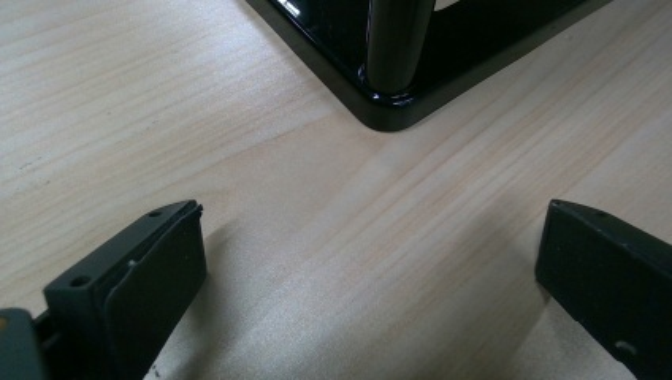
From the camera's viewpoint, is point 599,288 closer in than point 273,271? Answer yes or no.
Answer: Yes
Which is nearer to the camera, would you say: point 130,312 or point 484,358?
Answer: Closer: point 130,312
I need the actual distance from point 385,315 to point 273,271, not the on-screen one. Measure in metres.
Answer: Just about 0.033 metres.
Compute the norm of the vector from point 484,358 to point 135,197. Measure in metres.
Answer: Roughly 0.111 metres.
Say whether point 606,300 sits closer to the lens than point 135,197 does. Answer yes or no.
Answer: Yes
